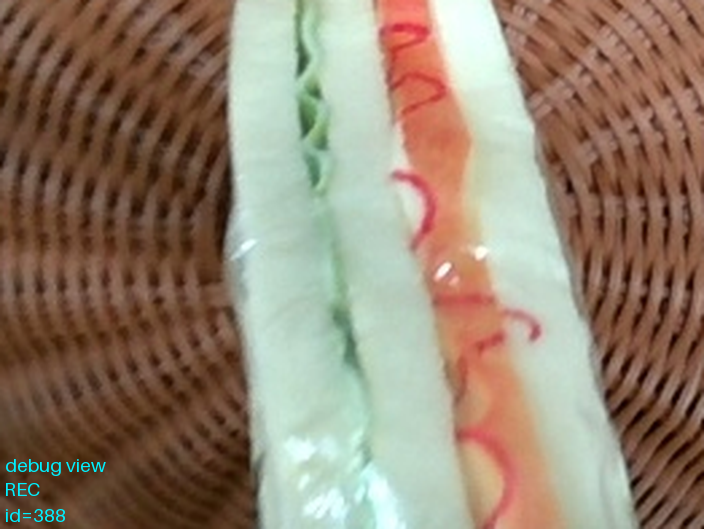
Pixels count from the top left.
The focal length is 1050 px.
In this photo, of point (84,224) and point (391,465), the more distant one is point (84,224).
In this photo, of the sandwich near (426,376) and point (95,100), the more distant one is point (95,100).
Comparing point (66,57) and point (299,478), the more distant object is point (66,57).
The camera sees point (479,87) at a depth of 17.8 centimeters.
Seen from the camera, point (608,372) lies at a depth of 23.6 centimeters.
